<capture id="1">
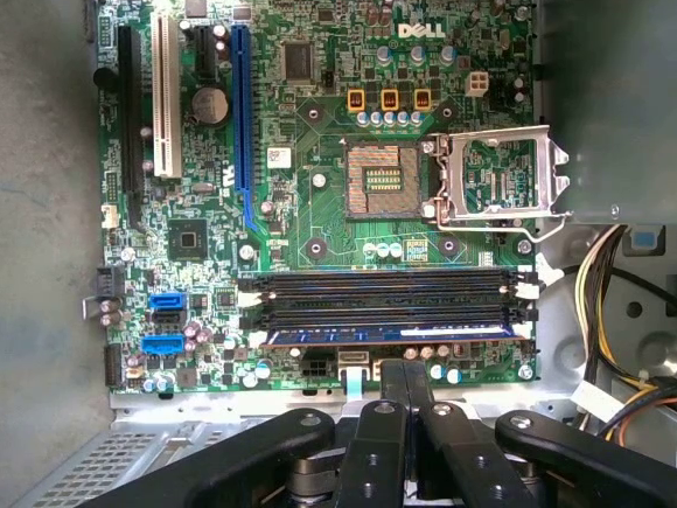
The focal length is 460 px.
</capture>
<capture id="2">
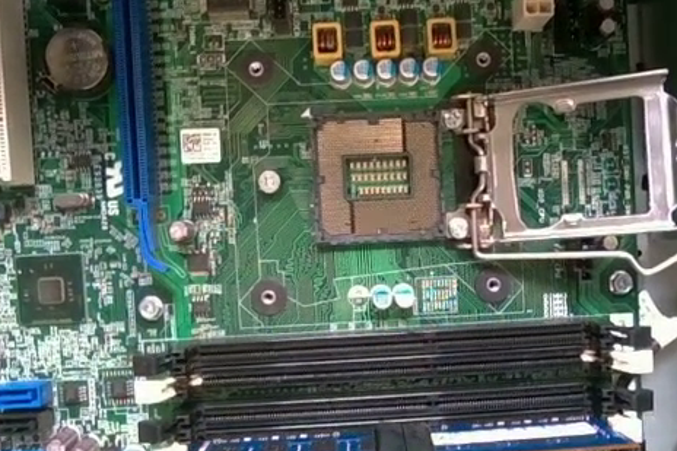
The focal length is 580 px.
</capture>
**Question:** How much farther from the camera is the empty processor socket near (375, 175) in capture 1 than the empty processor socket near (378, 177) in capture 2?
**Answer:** 6.9 cm

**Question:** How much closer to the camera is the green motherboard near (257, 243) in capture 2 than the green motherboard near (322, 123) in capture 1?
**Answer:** 6.8 cm

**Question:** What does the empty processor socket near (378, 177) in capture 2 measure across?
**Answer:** Approximately 4.0 cm

